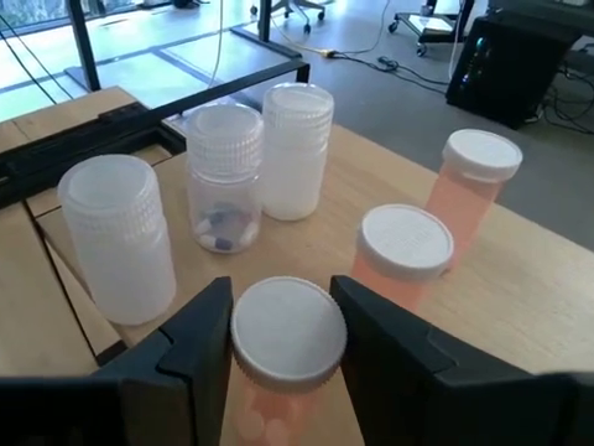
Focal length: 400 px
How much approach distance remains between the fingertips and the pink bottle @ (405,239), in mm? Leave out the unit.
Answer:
11
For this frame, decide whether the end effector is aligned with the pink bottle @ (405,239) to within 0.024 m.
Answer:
no
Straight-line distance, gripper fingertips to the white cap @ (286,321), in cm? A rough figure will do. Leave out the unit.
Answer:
2
